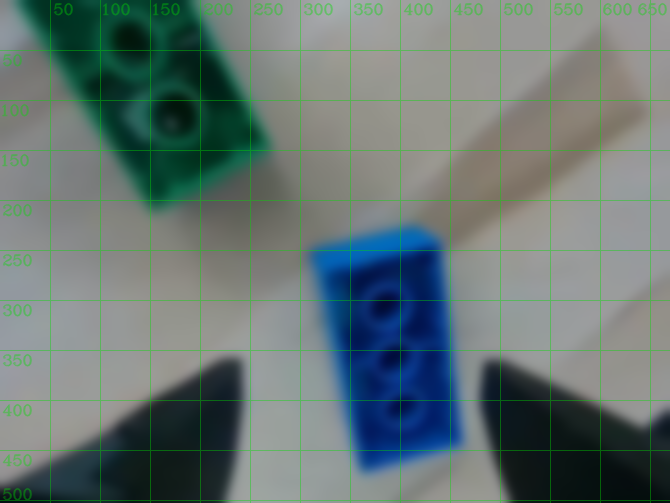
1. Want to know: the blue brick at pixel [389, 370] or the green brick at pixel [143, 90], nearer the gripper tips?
the blue brick
